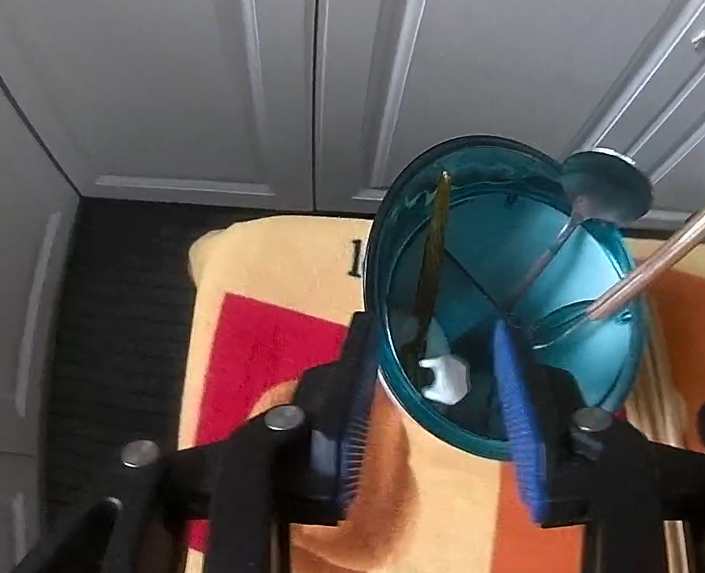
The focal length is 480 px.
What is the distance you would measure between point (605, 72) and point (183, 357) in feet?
2.391

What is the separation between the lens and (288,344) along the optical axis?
288mm

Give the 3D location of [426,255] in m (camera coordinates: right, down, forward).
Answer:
(0.030, -0.013, 0.193)

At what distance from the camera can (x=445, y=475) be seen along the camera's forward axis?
10.46 inches

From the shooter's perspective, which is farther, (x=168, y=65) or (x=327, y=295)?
(x=168, y=65)

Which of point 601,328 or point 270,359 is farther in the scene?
point 270,359

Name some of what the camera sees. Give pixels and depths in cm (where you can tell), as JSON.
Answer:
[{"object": "metal spoon", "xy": [606, 196], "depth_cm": 17.0}, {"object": "thin knife-like handle", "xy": [432, 243], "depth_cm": 19.0}, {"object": "teal divided utensil holder", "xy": [588, 274], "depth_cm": 19.7}, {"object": "white spoon", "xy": [447, 374]}, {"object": "wooden handle", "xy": [699, 232], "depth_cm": 14.9}]

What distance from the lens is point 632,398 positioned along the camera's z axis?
0.914 ft

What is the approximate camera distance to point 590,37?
1.315ft

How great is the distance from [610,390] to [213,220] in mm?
756

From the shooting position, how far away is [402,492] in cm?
26.2

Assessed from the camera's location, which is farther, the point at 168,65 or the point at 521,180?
the point at 168,65

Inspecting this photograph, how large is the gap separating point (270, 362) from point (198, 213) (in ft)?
2.007

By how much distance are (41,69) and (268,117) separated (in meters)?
0.317

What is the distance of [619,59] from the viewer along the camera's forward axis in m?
0.423

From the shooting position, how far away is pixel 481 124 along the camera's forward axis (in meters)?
0.562

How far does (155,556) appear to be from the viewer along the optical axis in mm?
60

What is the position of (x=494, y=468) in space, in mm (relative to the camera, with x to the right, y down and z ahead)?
(80, 112, 267)
